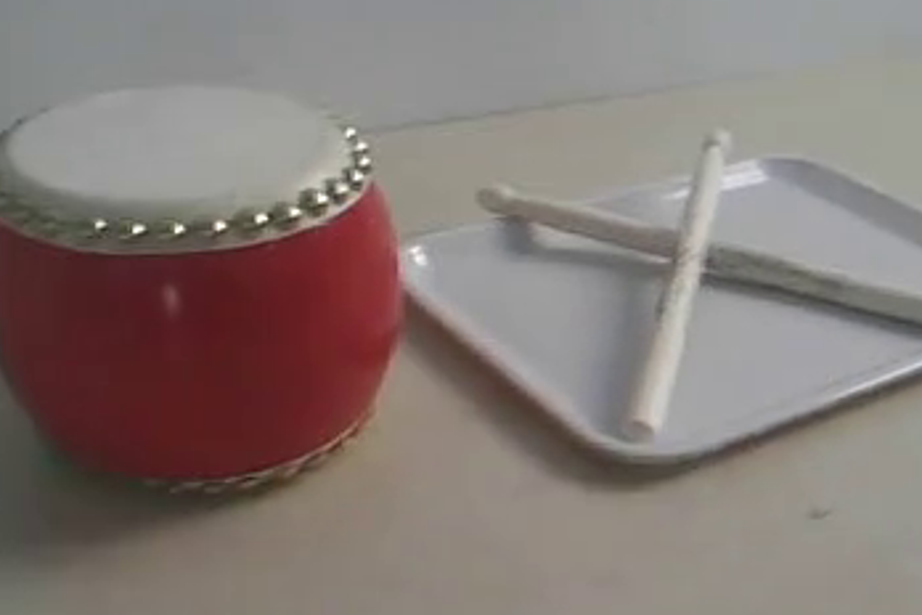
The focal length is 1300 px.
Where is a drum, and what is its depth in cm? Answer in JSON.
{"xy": [186, 274], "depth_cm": 38.1}
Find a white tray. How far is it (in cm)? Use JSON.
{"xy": [552, 308], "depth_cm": 55.1}
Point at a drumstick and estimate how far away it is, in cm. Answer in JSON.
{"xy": [735, 263], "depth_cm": 57.2}
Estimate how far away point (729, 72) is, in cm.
81.6
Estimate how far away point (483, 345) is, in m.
0.51
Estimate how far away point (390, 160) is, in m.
0.69
